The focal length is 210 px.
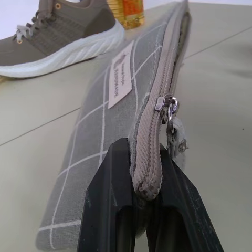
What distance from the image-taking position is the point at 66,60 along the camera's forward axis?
366 mm

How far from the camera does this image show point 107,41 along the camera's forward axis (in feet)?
1.259

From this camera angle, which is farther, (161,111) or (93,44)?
(93,44)

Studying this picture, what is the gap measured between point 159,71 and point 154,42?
1.52 inches

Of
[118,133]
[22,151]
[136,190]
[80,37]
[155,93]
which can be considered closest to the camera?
[136,190]

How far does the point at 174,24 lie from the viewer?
0.407ft

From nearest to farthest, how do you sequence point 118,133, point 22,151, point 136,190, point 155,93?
point 136,190, point 155,93, point 118,133, point 22,151

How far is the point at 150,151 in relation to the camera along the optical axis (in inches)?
2.70

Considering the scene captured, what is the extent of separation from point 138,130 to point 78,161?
74 millimetres

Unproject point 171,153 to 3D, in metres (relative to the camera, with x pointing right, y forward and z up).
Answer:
(0.017, 0.080, -0.010)

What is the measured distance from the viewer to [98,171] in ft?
0.227

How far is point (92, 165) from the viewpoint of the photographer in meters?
0.122

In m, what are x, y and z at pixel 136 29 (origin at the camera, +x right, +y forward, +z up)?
(0.027, 0.535, 0.249)

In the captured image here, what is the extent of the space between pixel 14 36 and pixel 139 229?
39.5 centimetres

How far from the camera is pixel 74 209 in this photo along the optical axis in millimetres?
106

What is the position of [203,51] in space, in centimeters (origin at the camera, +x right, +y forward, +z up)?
(13.1, 35.6, 12.7)

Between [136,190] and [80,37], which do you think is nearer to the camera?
[136,190]

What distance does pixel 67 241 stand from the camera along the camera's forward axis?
0.330ft

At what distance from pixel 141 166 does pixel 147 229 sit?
21 millimetres

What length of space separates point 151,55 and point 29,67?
0.942ft

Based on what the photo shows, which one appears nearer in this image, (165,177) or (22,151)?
(165,177)

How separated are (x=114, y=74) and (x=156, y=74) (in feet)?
0.195

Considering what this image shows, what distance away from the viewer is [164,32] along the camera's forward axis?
0.125m
